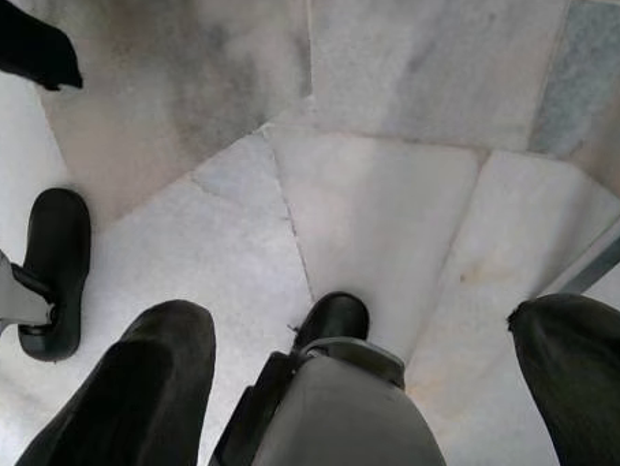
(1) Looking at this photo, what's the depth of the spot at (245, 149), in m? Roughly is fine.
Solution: Around 0.61 m.
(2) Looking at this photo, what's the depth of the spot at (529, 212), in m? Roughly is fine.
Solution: Around 0.60 m.
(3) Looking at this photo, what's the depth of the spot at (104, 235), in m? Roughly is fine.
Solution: Around 0.62 m.
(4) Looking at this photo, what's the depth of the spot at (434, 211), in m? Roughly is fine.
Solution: Around 0.60 m.
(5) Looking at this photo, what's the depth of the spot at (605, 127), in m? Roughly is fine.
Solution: Around 0.60 m.
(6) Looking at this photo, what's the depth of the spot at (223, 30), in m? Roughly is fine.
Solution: Around 0.60 m.
